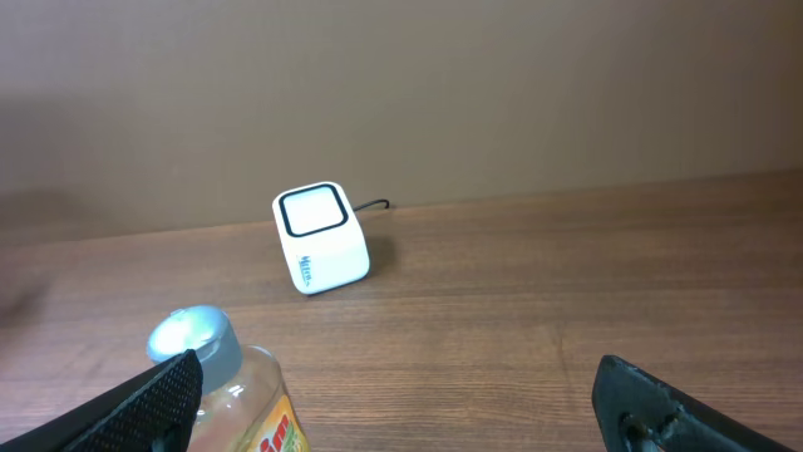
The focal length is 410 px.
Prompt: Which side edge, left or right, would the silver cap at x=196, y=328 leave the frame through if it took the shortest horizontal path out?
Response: left

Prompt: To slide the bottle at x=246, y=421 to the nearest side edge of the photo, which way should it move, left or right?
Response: left

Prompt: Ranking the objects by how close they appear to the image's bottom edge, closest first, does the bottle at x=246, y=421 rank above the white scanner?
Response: yes

